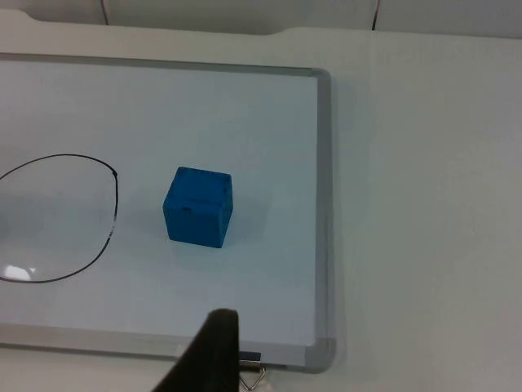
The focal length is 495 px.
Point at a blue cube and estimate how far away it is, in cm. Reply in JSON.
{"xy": [197, 207], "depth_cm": 42.4}
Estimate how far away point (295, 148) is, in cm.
54.7
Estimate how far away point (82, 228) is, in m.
0.475
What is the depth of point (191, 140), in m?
0.554
